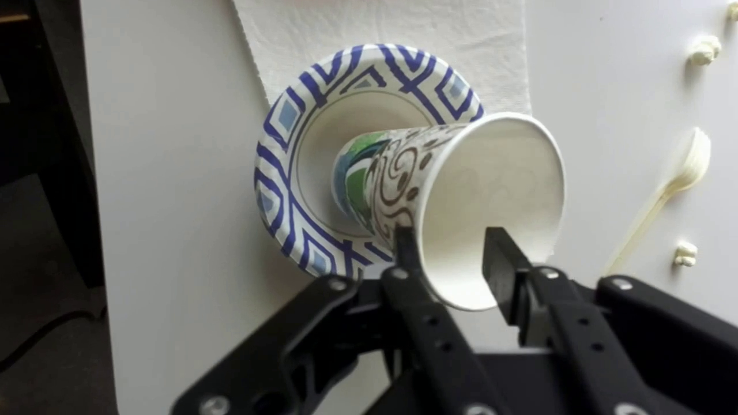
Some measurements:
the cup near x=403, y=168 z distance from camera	17 cm
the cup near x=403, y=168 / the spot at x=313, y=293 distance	8 cm
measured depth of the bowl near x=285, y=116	23 cm
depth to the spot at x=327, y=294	11 cm
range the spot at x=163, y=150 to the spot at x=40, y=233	100 cm
